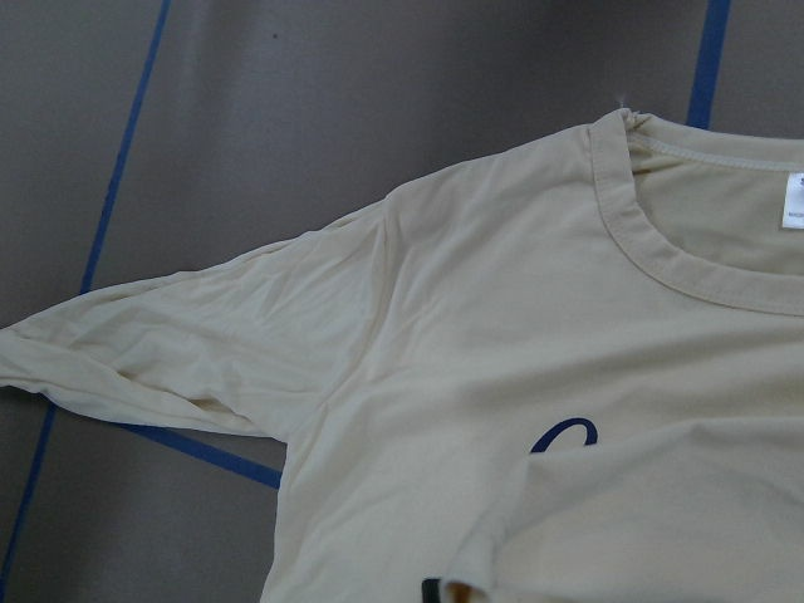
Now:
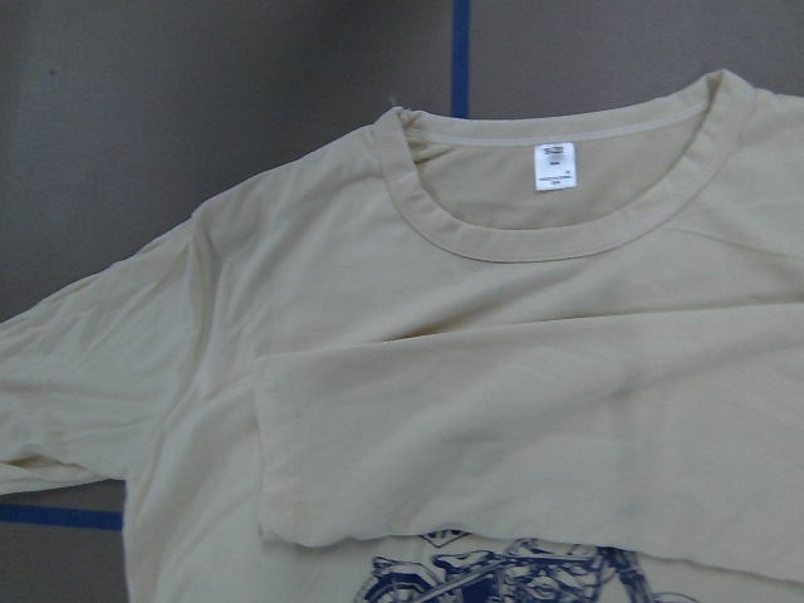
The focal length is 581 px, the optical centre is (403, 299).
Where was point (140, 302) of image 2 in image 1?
[323, 275]
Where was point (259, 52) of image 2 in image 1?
[479, 31]
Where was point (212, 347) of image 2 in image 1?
[385, 333]
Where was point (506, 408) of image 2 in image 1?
[696, 473]
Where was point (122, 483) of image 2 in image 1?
[283, 445]
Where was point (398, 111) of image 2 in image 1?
[624, 113]
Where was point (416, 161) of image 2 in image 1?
[635, 171]
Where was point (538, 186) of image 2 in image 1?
[785, 222]
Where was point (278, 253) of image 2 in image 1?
[465, 249]
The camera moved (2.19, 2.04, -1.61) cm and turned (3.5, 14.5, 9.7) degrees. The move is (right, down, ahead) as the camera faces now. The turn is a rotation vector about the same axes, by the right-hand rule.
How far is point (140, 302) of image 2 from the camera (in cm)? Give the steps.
Same point in image 1: (323, 275)
Lens distortion: small
With the camera's turn undone = (323, 275) rotated by (-3.5, -14.5, -9.7) degrees = (165, 338)
Parallax in y = 338 - 302 = 36 px
Pixels from centre = 338 - 299 = 39 px
Depth = (focal length · move down - pixels from centre · move ahead) / parallax = (581 · 2.04 - 39 · (-1.61)) / 36 = (1185.24 - (-62.79)) / 36 = 1248.03 / 36 = 34.7 cm
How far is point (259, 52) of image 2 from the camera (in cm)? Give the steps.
Same point in image 1: (479, 31)
Lens distortion: small
With the camera's turn undone = (479, 31) rotated by (-3.5, -14.5, -9.7) degrees = (289, 74)
Parallax in x = 289 - 259 = 30 px
Pixels from centre = 289 - 403 = -114 px
Depth = (focal length · move right - pixels from centre · move ahead) / parallax = (581 · 2.19 - (-114) · (-1.61)) / 30 = (1272.39 - 183.54) / 30 = 1088.85 / 30 = 36.3 cm
